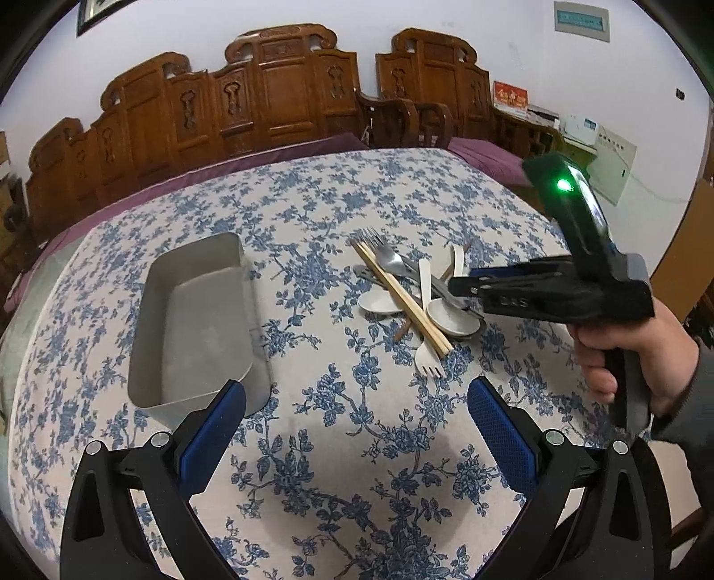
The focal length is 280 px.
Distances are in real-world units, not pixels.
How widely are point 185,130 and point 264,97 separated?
0.399 meters

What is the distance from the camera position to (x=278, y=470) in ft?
0.581

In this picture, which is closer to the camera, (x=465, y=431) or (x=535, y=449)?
(x=535, y=449)

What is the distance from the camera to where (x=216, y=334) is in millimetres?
260

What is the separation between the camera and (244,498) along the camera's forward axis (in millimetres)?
158

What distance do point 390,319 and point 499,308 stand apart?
12.9 centimetres

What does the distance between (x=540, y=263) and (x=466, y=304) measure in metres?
0.090

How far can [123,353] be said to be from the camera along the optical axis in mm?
241

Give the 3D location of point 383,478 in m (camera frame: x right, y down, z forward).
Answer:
(0.020, 0.131, 0.175)

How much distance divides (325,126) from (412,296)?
1.168 metres

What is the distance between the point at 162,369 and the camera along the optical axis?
0.228 metres

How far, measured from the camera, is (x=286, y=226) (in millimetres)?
398

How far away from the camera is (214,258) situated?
31.3 centimetres

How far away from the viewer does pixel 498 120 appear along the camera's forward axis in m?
1.158

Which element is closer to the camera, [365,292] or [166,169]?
[365,292]

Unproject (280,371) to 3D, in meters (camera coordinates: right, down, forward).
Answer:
(-0.069, 0.062, 0.237)

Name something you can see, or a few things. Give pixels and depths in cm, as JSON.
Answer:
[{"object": "floral-cloth bench", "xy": [339, 469], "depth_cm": 18.0}]
